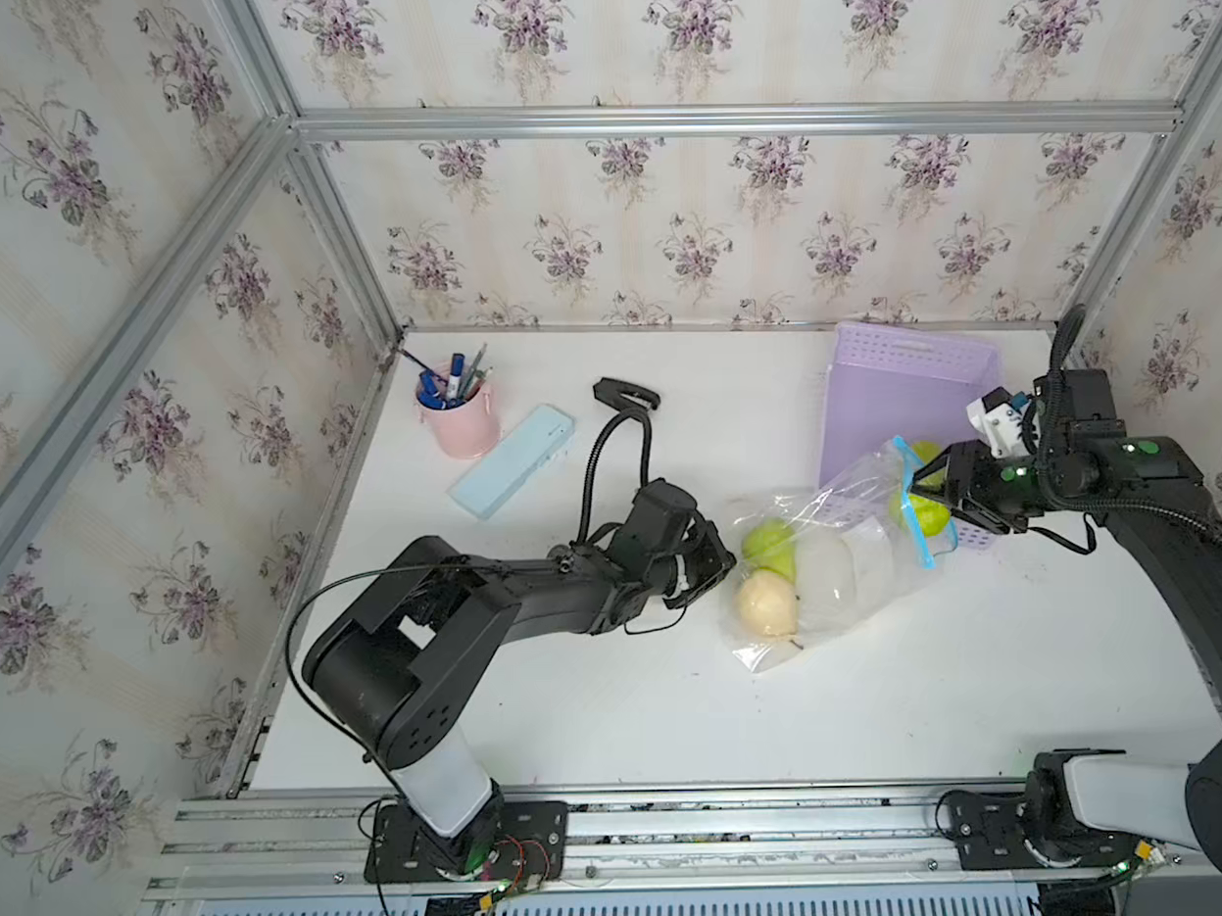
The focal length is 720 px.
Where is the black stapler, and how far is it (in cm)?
(611, 393), 111.7 cm
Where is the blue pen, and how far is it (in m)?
(458, 361), 1.017 m
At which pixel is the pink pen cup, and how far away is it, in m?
(471, 428), 1.028 m
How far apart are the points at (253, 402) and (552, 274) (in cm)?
47.1
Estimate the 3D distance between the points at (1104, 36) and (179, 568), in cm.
126.9
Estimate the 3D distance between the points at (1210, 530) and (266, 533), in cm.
104.1
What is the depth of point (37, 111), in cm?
62.3
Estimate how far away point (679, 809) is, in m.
0.778
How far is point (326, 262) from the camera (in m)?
1.090
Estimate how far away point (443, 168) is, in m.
1.035
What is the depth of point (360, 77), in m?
0.930
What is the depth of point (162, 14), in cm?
75.6
